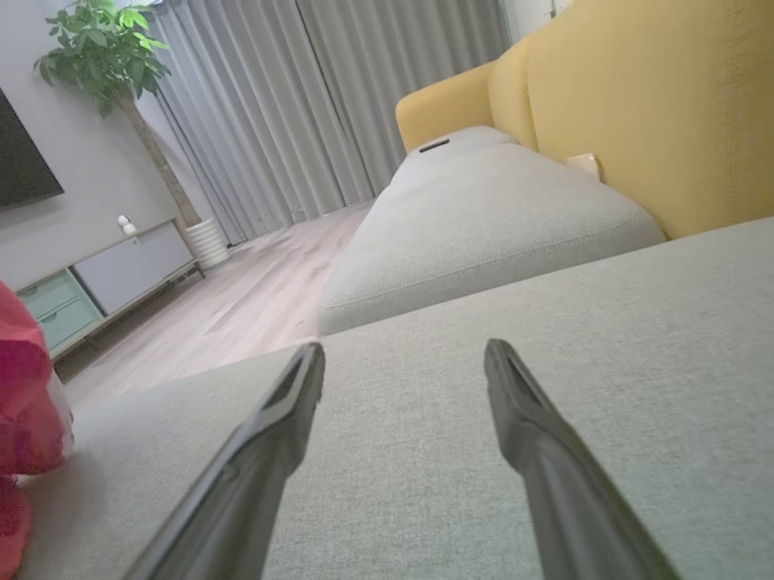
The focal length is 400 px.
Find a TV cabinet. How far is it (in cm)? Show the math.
Location: (115, 270)
Edge pixels: (93, 252), (125, 311)
Size in the image = sqrt((125 - 93)**2 + (311 - 252)**2) = 67 px
Real size ~ 37.0 cm
Distance from the camera = focal length * real size / size in the image = 400 * 37.0 / 67 = 220.9 cm
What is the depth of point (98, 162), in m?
2.800
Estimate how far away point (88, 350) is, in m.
2.337
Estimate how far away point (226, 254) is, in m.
3.419
